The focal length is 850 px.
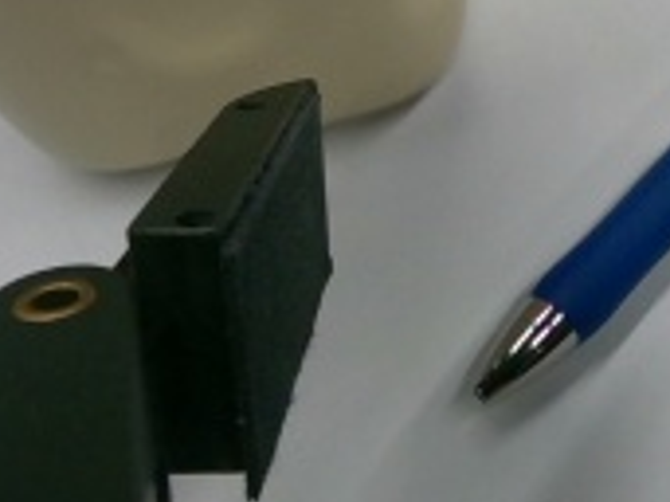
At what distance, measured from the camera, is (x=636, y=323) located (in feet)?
0.43

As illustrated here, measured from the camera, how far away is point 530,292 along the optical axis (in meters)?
0.13

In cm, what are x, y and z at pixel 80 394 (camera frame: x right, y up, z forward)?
(-1.8, -1.0, 6.6)

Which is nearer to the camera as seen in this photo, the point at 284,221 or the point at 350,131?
the point at 284,221

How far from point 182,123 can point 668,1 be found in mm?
95

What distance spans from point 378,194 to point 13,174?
0.07 metres

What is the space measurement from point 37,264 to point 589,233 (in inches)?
3.85

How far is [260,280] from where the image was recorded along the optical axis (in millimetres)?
84

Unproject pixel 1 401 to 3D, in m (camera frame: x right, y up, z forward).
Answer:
(-0.023, -0.011, 0.066)

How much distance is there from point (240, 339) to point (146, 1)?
0.204 feet

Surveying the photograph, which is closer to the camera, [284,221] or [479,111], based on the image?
[284,221]

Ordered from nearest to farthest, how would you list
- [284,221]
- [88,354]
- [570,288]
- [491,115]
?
[88,354], [284,221], [570,288], [491,115]

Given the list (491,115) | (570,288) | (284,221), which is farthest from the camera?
(491,115)

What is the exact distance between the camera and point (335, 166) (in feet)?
0.52

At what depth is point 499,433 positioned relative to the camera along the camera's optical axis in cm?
12.8

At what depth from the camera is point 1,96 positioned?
13.8 cm

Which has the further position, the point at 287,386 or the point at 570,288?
the point at 570,288

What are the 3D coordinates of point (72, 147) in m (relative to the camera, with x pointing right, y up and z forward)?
(-0.043, 0.018, 0.152)

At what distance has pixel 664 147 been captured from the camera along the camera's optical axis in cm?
14.3

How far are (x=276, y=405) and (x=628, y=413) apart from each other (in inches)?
2.41

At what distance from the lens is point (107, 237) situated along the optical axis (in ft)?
0.53

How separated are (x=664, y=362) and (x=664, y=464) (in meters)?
0.01

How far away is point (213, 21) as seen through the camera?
0.412 feet
